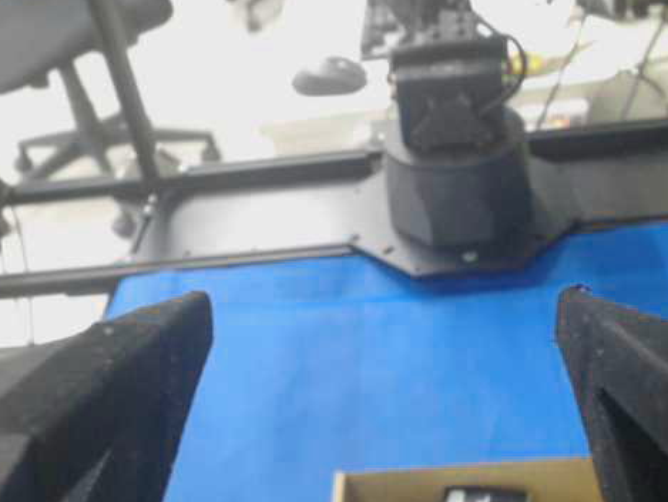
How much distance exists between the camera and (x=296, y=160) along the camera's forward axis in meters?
0.954

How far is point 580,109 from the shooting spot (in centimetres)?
111.5

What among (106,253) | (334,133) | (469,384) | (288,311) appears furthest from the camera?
(334,133)

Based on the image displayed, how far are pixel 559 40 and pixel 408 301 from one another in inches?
22.78

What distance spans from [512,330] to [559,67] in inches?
21.16

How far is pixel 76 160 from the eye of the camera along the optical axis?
8.325 feet

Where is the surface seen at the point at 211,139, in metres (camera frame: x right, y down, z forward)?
(-0.330, -0.301, 2.522)

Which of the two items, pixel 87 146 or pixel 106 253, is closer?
pixel 106 253

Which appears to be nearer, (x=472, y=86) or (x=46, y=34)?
(x=472, y=86)

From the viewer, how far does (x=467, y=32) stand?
73.3cm

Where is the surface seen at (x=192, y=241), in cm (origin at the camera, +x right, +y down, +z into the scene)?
(-13.3, -0.9, 87.9)

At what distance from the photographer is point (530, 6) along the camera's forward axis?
128.6 cm

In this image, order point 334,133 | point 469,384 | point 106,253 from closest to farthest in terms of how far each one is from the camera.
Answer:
point 469,384 → point 106,253 → point 334,133

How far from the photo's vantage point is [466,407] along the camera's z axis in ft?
2.113

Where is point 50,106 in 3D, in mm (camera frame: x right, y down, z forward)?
(-818, -417, 2718)

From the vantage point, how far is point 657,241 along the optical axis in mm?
763

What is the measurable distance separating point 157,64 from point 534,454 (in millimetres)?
2613

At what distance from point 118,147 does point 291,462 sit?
2065mm

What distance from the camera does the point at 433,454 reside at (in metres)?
0.613

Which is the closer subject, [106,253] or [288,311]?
[288,311]

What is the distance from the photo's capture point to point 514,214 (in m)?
0.775

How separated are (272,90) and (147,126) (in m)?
0.310

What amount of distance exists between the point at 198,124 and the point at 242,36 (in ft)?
1.995
